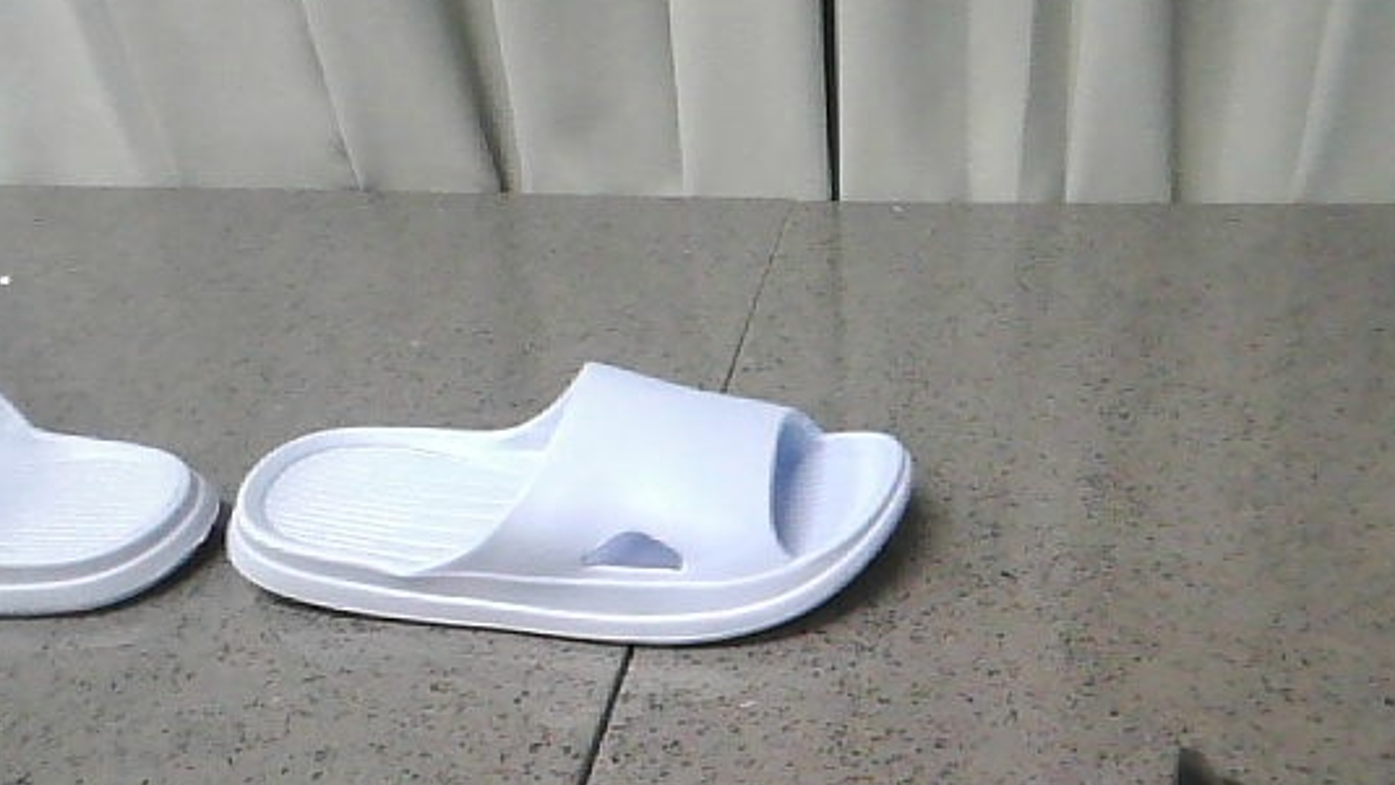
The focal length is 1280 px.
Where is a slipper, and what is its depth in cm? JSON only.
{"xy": [655, 512], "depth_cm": 41.6}
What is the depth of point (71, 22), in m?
0.737
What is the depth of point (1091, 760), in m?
0.375
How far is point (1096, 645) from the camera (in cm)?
41.7
